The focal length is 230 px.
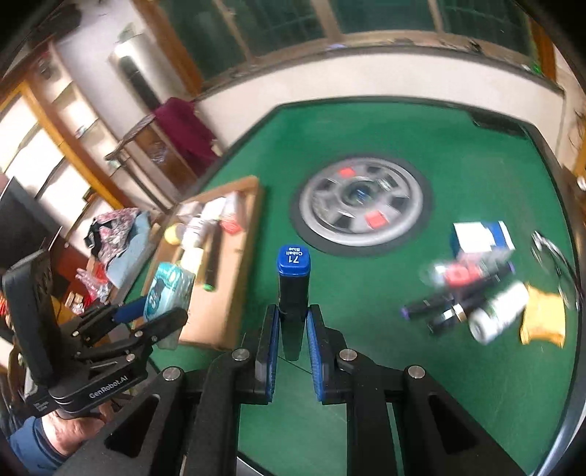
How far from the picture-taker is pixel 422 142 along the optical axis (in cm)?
35.1

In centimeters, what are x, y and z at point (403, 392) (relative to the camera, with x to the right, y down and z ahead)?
(4.0, 4.9, 6.1)

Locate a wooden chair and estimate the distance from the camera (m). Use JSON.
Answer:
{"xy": [145, 145], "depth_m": 0.885}

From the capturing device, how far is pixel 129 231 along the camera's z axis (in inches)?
55.28

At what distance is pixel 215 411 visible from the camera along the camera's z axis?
5.0 cm

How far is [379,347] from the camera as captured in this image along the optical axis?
208 mm

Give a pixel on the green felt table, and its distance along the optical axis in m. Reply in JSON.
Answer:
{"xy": [458, 385], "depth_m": 0.149}

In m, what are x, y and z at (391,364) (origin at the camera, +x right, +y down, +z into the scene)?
(0.104, 0.113, 0.193)

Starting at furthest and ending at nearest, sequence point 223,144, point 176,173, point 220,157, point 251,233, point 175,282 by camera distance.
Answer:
point 223,144 > point 176,173 > point 220,157 > point 251,233 > point 175,282

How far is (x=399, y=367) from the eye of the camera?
0.19 m

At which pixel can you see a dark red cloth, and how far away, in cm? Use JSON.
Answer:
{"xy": [184, 127], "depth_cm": 93.4}

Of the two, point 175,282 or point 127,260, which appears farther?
point 127,260

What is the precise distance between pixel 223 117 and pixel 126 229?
1208 mm

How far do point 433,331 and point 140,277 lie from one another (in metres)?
0.55

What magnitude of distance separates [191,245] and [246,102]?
5.068 feet

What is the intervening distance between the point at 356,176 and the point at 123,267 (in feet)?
5.28

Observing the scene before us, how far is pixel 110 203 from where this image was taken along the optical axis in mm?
1440

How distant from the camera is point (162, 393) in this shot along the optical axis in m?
0.05

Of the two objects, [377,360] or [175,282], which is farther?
[377,360]

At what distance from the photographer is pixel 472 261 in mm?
196
